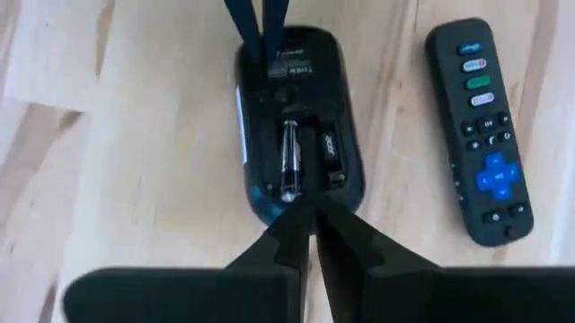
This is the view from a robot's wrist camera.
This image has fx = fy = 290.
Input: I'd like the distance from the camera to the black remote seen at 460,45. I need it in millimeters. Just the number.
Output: 172
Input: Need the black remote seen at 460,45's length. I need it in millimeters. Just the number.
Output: 140
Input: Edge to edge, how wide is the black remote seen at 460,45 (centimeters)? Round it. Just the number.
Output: 4
